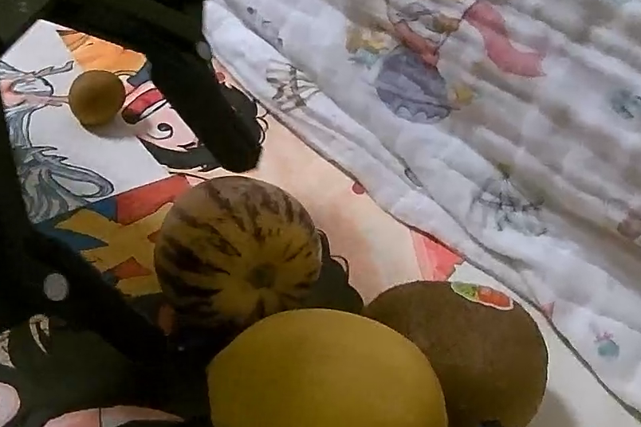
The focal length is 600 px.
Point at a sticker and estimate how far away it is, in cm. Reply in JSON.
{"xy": [483, 296], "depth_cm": 18.7}
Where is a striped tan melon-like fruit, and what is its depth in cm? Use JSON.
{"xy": [239, 249], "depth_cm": 17.1}
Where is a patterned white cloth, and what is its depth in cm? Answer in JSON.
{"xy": [620, 18], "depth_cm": 18.8}
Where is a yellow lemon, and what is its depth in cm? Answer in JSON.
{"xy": [329, 417], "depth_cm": 13.4}
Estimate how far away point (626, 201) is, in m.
0.216
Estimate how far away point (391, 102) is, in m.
0.267
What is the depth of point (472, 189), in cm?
26.0
